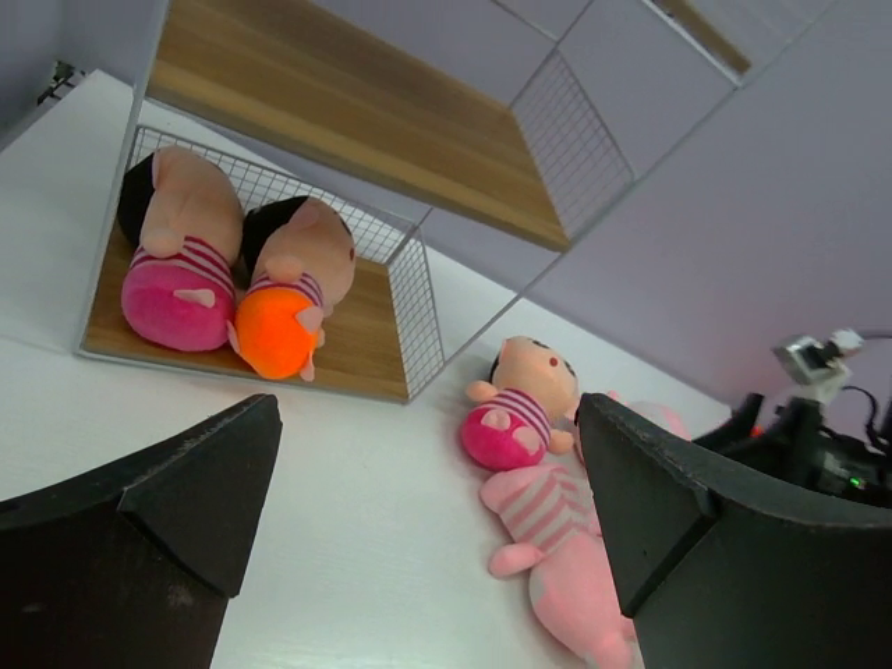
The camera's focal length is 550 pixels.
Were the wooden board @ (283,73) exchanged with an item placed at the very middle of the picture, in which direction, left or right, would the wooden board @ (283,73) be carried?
right
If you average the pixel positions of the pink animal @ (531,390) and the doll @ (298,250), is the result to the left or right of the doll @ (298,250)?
right
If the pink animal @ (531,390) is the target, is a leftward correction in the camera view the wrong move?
yes
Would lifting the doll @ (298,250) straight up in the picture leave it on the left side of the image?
yes
